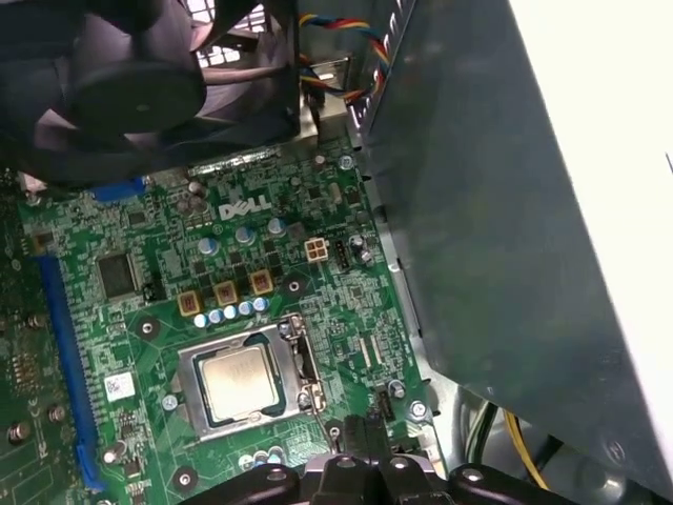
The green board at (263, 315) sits twenty-one centimetres from the camera.
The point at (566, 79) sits eight centimetres from the camera.
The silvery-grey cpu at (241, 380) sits twenty centimetres from the camera.
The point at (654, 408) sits seven centimetres from the camera.
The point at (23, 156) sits thirteen centimetres from the camera.
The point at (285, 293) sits twenty-one centimetres from the camera.
